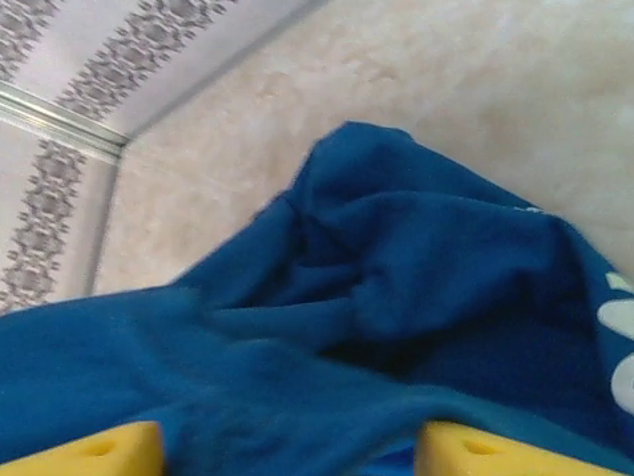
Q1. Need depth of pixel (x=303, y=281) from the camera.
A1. Pixel (x=303, y=281) sits about 29.7 centimetres away.

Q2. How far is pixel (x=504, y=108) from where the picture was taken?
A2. The camera is 31.5 centimetres from pixel (x=504, y=108).

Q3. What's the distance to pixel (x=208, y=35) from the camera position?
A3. Roughly 60.5 centimetres from the viewpoint.

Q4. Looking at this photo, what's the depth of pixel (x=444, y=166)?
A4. The camera is 29.4 centimetres from pixel (x=444, y=166).

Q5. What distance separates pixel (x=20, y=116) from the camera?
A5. Depth: 74.6 centimetres.

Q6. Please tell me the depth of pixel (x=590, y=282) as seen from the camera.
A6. It's 21.9 centimetres away.

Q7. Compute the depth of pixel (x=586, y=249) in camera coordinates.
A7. Somewhere near 22.8 centimetres.

